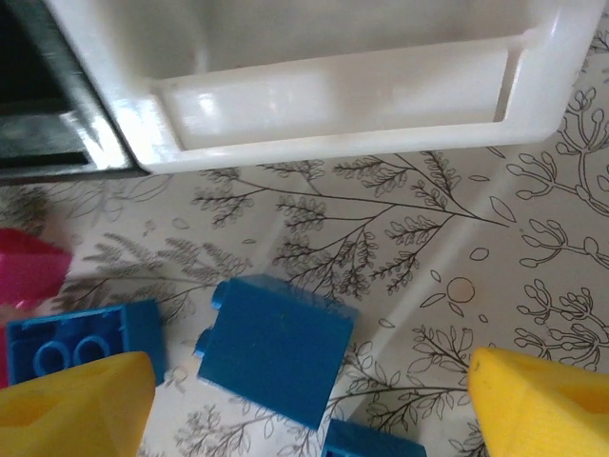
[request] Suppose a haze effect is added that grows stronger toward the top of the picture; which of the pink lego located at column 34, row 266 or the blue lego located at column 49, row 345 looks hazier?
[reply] the pink lego
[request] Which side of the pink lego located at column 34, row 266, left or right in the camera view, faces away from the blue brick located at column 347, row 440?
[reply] left
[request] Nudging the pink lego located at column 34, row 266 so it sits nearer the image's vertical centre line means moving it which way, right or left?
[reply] right
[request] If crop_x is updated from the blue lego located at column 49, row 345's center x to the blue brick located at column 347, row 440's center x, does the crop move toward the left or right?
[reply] right
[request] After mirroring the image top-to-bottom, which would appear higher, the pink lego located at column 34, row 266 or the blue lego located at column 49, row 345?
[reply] the blue lego
